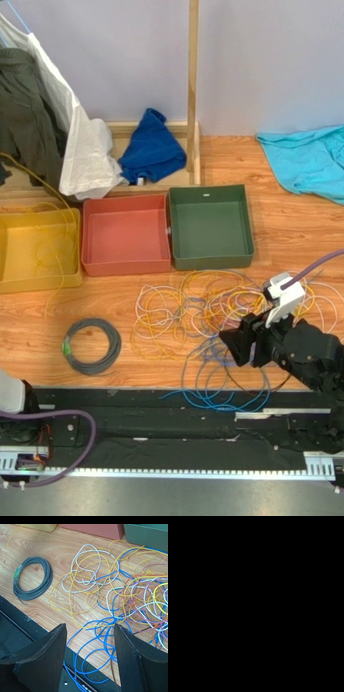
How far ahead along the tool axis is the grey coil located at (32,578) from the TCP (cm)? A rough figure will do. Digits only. 25
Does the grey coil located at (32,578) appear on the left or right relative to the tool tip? left
